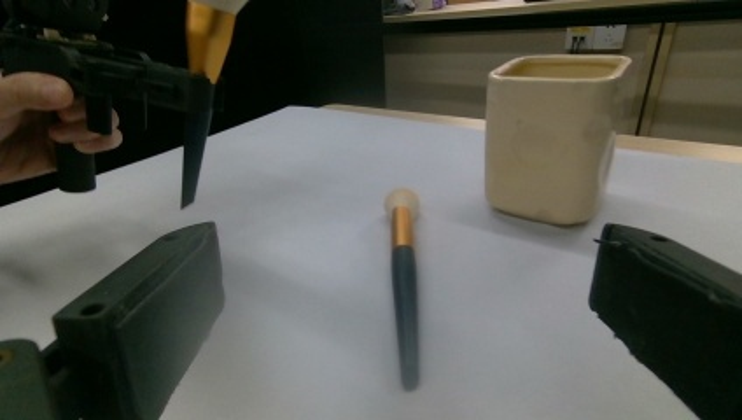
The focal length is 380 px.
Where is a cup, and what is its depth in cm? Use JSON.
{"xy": [552, 135], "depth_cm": 25.0}
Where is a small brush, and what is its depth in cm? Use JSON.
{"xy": [403, 263], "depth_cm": 24.5}
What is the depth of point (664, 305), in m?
0.063
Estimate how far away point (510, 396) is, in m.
0.174
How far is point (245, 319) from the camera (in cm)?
24.0
